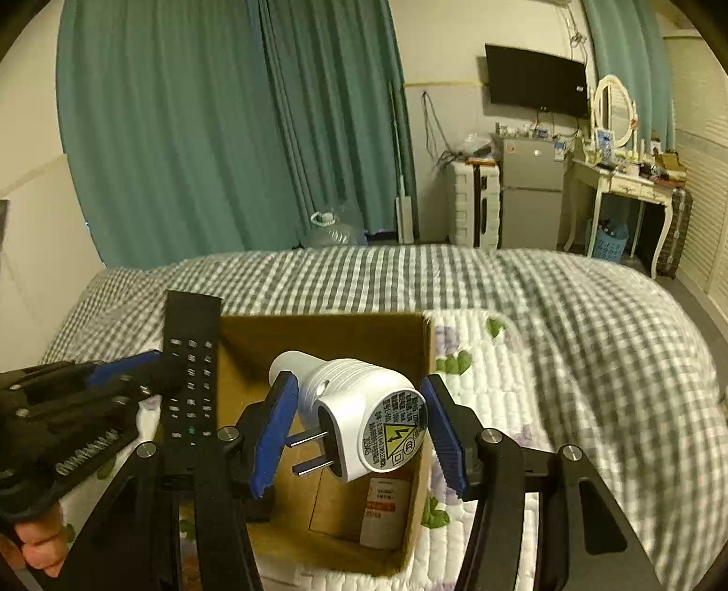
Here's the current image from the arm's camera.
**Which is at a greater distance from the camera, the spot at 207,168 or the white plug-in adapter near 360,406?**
For the spot at 207,168 versus the white plug-in adapter near 360,406, the deeper object is the spot at 207,168.

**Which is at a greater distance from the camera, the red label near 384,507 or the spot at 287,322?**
For the red label near 384,507 versus the spot at 287,322, the deeper object is the spot at 287,322.

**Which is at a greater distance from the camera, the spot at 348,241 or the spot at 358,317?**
For the spot at 348,241 versus the spot at 358,317, the deeper object is the spot at 348,241.

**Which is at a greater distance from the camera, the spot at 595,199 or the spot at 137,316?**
For the spot at 595,199 versus the spot at 137,316, the deeper object is the spot at 595,199.

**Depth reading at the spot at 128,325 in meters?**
From the lens, the spot at 128,325 is about 0.419 meters away.

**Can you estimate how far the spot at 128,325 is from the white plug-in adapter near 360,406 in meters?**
The segment joining the white plug-in adapter near 360,406 and the spot at 128,325 has a length of 0.554 meters.

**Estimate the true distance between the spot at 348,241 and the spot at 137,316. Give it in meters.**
From the spot at 348,241 to the spot at 137,316 it is 1.254 meters.

